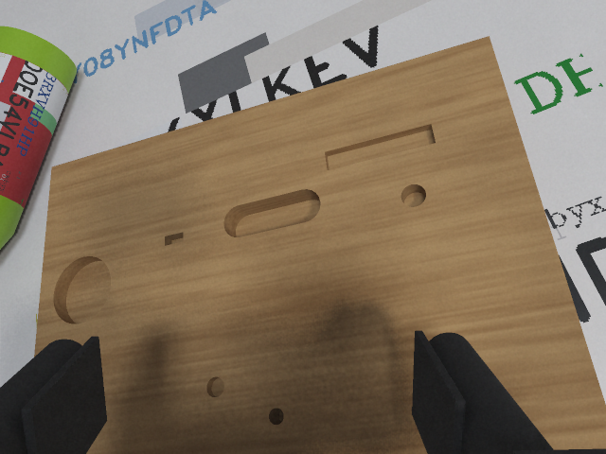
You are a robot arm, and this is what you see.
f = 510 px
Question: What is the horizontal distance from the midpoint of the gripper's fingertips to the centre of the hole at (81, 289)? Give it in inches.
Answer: 4.4

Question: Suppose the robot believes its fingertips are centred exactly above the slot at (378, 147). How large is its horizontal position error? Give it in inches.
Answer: 3.5

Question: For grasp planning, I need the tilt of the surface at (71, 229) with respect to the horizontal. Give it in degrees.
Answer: 0

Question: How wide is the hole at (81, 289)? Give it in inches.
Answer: 1.2

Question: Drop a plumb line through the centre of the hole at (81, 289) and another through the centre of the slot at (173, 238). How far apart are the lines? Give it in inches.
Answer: 1.8

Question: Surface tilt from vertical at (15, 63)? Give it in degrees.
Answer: 49

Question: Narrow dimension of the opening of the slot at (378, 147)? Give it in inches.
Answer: 0.3

